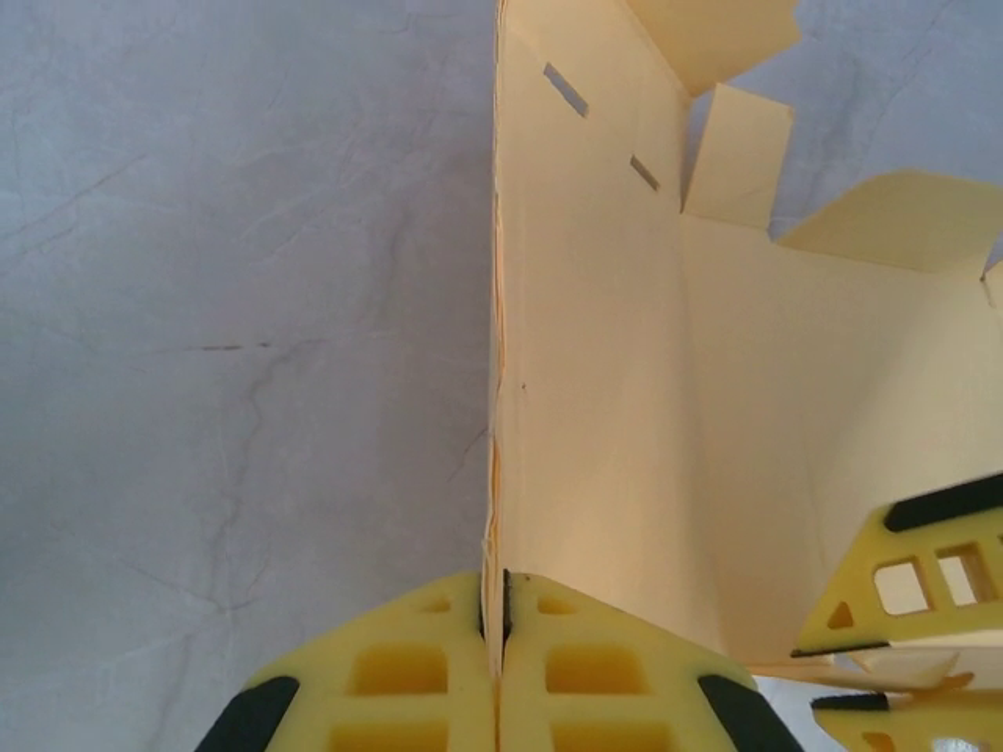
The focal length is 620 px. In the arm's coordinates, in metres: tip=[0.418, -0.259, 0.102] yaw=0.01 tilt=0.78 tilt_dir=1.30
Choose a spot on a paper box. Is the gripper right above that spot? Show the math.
Paper box: at (715, 390)
Spot straight below the gripper: (418, 587)
Gap right in the image ≈ 0.098 m
Gap up in the image ≈ 0.061 m
Image right, in the arm's axes = (cos(yaw), sin(yaw)) = (cos(0.01), sin(0.01)) = (1.000, 0.010)
Image up, in the arm's axes = (-sin(yaw), cos(yaw)) = (-0.010, 1.000)
Move = gap right × image right + gap up × image up = 0.098 × (1.000, 0.010) + 0.061 × (-0.010, 1.000) = (0.097, 0.062) m
New position = tip + move = (0.418, -0.259) + (0.097, 0.062) = (0.515, -0.197) m
Distance to move = √(0.097² + 0.062²) = 0.115 m
Lined up (within 0.02 m)? 0.115 ≥ 0.02, so no
